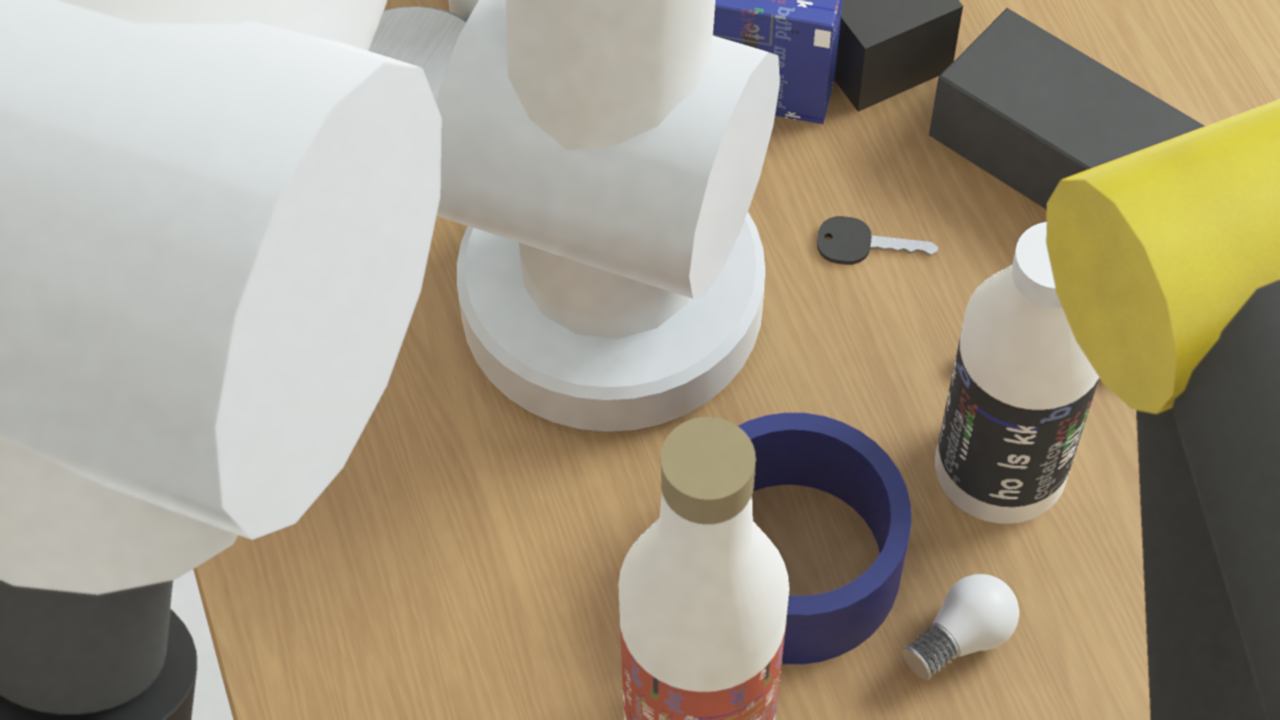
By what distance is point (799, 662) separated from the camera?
0.92 metres

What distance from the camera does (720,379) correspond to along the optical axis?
976 mm

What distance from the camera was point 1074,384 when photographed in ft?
2.83

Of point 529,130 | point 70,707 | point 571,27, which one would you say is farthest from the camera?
point 529,130

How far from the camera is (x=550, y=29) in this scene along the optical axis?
2.671 ft

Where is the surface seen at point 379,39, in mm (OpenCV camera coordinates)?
(-123, -151, 1052)

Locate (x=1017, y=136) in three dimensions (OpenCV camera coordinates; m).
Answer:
(0.171, -0.101, 1.015)

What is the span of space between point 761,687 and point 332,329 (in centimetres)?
38.1

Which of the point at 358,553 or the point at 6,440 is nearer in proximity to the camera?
the point at 6,440

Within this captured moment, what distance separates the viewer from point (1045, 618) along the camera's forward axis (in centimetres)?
93.1

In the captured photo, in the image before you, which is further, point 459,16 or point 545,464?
point 459,16

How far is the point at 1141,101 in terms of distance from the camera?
3.329 ft

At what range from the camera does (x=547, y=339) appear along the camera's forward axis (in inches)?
37.94

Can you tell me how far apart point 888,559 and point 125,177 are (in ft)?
1.71

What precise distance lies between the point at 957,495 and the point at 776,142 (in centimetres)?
20.7

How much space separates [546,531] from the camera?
95.4cm

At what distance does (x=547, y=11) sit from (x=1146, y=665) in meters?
0.37

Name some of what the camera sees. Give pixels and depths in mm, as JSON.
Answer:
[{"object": "block", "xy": [1043, 109], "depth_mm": 1013}, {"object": "bottle", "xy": [703, 589], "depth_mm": 749}]
